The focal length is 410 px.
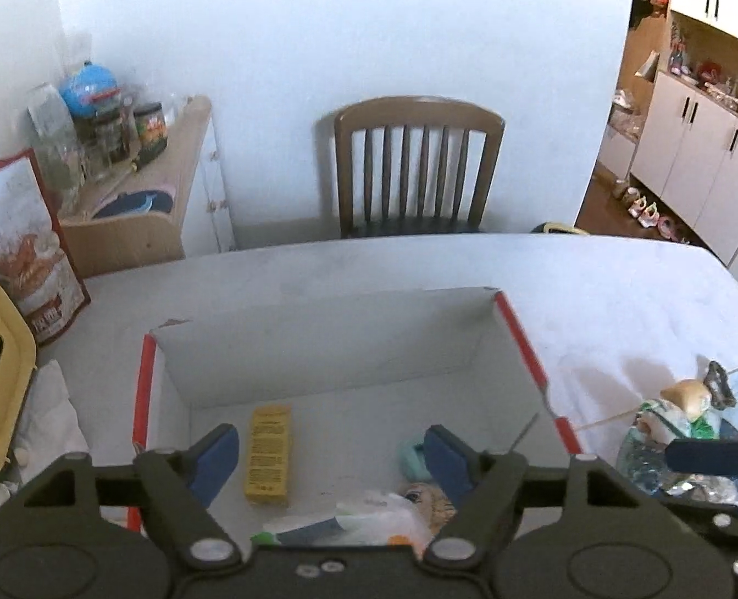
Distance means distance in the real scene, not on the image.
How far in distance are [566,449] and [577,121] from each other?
129.7 cm

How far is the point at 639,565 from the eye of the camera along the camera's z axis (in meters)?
0.044

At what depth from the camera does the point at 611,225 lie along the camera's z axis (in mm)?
2106

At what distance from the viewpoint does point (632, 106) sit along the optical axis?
2171 millimetres

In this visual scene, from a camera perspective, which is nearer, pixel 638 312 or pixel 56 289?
pixel 56 289

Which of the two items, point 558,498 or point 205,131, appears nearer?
point 558,498

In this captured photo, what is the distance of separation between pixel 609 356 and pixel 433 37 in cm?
90.2

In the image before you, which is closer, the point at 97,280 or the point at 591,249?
the point at 97,280

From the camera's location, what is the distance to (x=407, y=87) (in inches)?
39.35

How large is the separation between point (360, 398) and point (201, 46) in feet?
3.005

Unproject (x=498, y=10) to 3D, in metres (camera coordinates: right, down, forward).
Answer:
(0.365, -0.791, 0.871)

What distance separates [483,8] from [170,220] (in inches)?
38.10

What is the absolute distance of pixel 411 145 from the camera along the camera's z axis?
104.8 centimetres

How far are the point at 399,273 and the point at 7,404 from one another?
0.465 m

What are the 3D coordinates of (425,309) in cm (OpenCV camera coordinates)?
(4.4, 0.7, 31.9)

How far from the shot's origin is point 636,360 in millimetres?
414

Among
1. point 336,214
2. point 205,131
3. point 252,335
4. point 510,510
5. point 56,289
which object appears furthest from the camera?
point 336,214

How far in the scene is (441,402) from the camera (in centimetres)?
36.3

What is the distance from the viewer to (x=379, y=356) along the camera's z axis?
0.346 m

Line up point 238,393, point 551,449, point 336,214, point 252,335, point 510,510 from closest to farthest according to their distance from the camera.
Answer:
point 510,510 < point 551,449 < point 252,335 < point 238,393 < point 336,214

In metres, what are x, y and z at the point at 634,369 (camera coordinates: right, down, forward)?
(0.316, 0.074, 0.406)

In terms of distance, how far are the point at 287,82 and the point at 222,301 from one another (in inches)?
28.92

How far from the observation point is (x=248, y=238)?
1.213 m
